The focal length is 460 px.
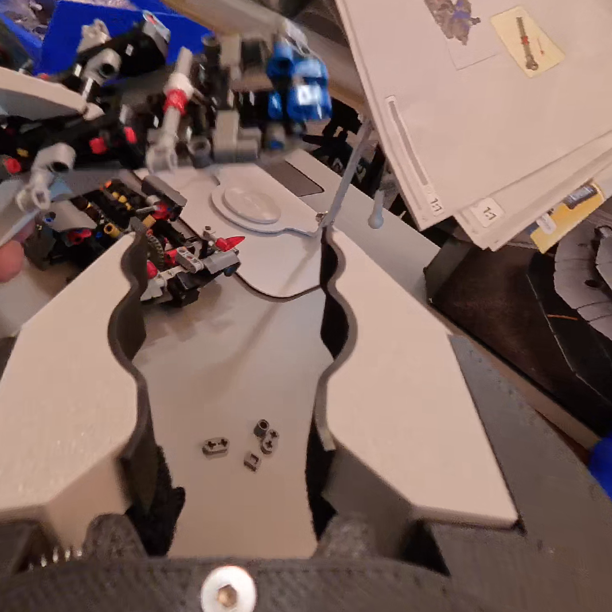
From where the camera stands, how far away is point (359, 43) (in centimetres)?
27.0

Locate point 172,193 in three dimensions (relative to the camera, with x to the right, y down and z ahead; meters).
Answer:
(-0.108, -0.090, 0.348)

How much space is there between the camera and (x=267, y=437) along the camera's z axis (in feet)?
0.90

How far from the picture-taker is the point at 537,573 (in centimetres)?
6.3

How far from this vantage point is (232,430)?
0.27m

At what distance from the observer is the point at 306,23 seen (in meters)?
0.32

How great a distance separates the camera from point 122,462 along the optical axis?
0.07 m

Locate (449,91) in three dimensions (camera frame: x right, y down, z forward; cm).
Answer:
(8.8, -13.7, 30.4)

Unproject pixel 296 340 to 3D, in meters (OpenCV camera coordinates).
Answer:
(-0.011, 0.025, 0.356)

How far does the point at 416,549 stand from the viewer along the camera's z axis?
70 millimetres

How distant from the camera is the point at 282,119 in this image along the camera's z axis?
0.16m

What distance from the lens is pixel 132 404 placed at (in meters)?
0.07
